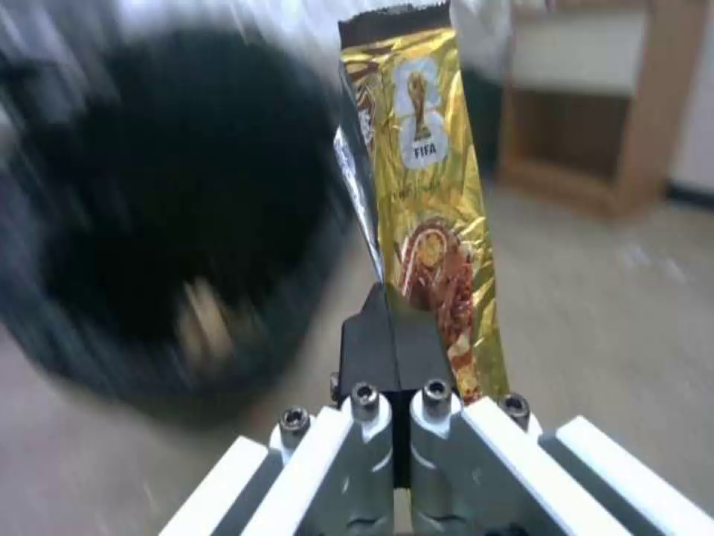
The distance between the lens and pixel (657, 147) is 104.4 centimetres.
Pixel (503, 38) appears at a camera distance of 112.4 centimetres.
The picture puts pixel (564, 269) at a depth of 84.3 centimetres.
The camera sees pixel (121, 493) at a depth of 44.4 centimetres.
